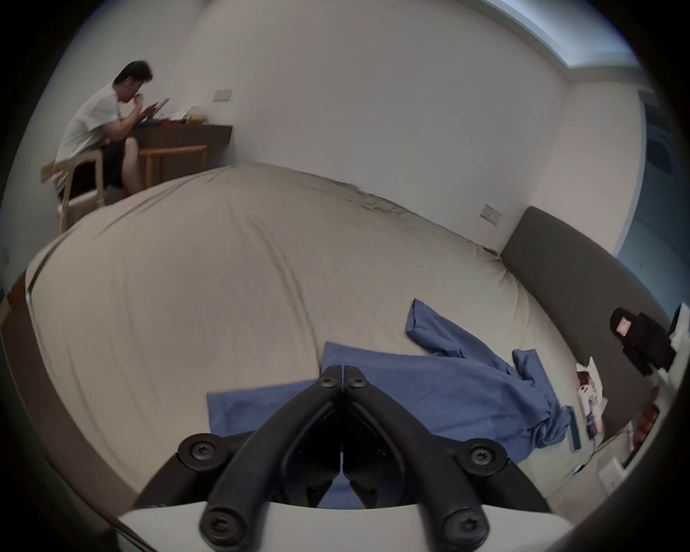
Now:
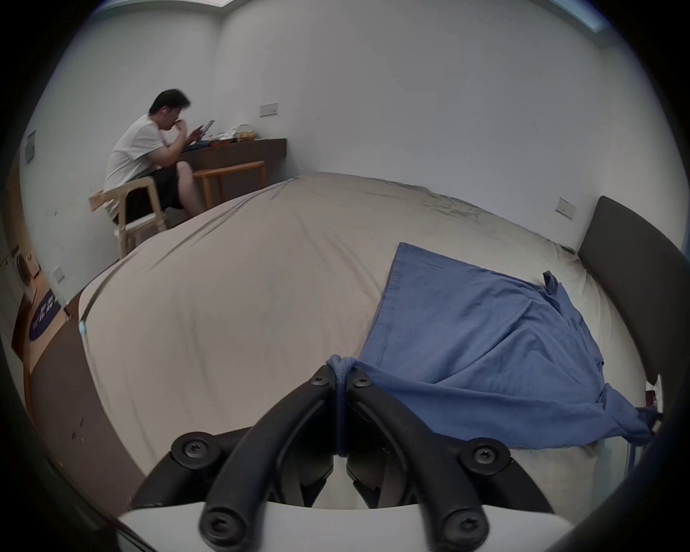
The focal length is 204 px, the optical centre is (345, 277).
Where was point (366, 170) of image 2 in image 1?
[302, 165]
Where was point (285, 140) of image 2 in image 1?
[231, 127]
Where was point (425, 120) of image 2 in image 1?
[366, 124]
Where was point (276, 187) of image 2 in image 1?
[213, 172]
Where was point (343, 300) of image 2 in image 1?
[254, 270]
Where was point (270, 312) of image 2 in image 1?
[191, 276]
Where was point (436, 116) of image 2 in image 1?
[377, 121]
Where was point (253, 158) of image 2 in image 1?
[197, 142]
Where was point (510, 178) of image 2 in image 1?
[439, 184]
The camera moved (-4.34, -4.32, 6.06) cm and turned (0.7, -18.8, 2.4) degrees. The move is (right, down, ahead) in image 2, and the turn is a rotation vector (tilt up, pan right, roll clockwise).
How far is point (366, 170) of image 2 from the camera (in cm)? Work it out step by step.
Match in image 1: (302, 165)
Lens distortion: too large to triangulate
Depth ≈ 122.1 cm
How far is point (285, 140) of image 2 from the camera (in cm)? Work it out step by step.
Match in image 1: (231, 127)
Lens distortion: too large to triangulate
Depth ≈ 125.4 cm
